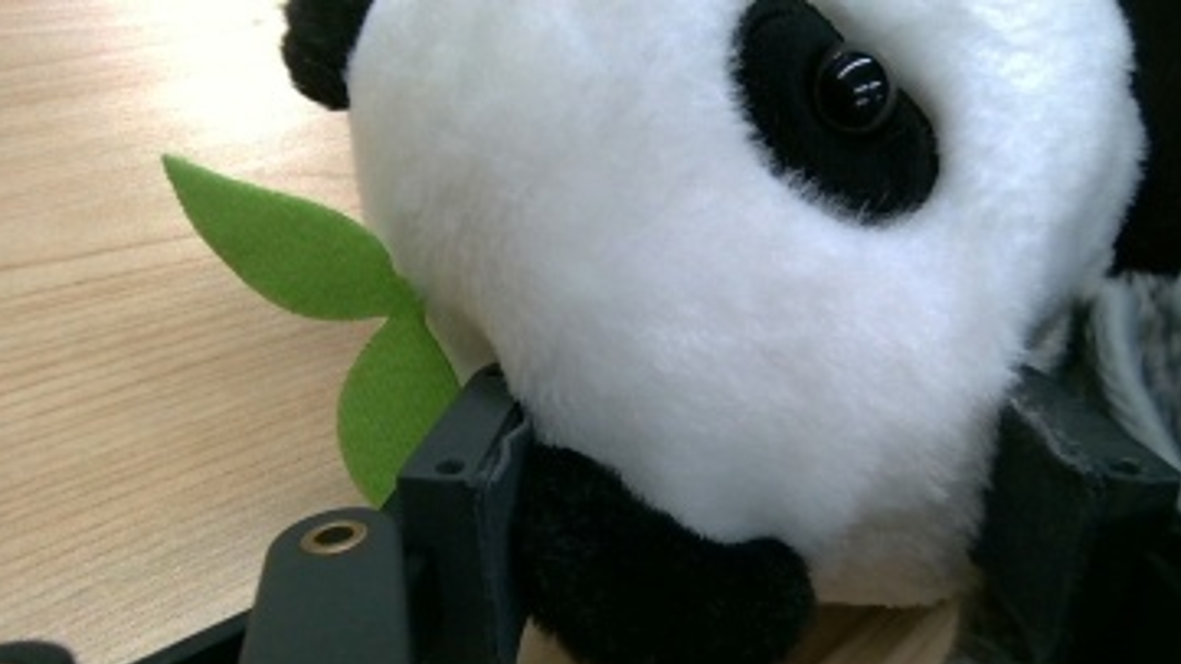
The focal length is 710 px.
Input: Is pulling the green felt leaf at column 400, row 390 to the right in the photo a way to move it away from the plush panda?
Output: No
Input: Wiping the photo from its right edge toward its left edge, which gets reached sooner, the green felt leaf or the glossy bead eye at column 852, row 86?
Output: The glossy bead eye
Input: With a gradient filter shading the upper part of the frame, which of the glossy bead eye or the green felt leaf receives heavier shading?
Output: The glossy bead eye
Input: Which thirds line would the glossy bead eye have to cross the centre of the frame to reach: left or right?
Output: Left
